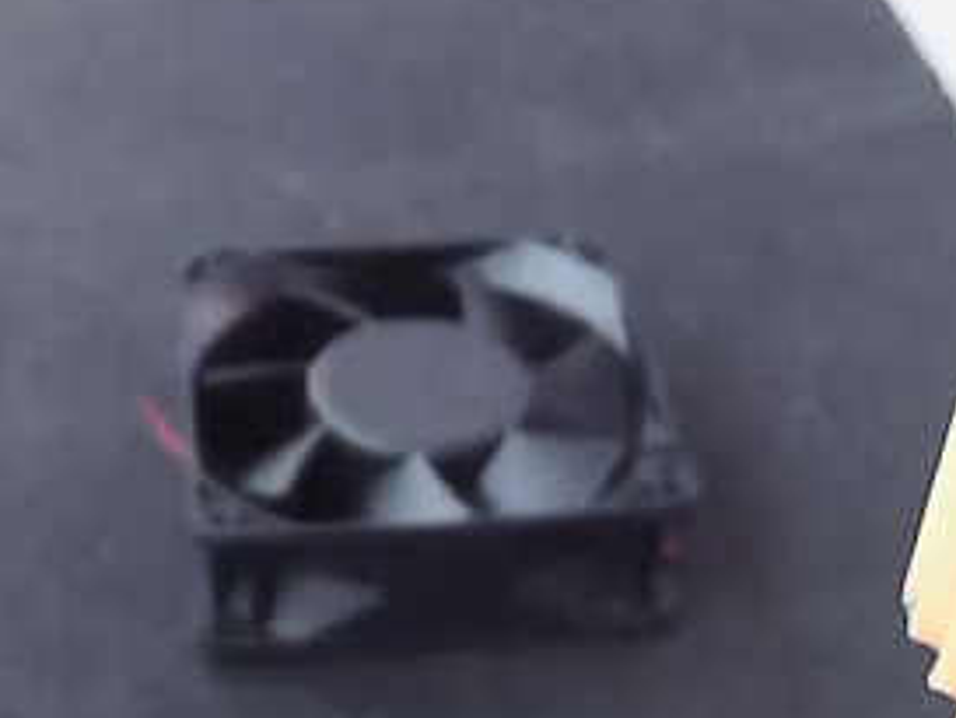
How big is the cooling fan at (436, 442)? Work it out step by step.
Actual span: about 9.2 cm
Edge pixels: (190, 457), (673, 429)
Apparent span = sqrt((673 - 190)^2 + (457 - 429)^2) = 484 px
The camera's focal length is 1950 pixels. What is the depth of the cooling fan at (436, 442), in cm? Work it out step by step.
Distance from the camera = focal length * actual span / apparent span = 1950 * 9.2 / 484 = 37.1 cm
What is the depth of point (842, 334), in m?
0.435
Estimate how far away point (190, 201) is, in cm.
49.0
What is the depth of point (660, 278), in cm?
45.6
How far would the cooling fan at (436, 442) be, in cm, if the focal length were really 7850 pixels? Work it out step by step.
Distance from the camera = focal length * actual span / apparent span = 7850 * 9.2 / 484 = 149.2 cm
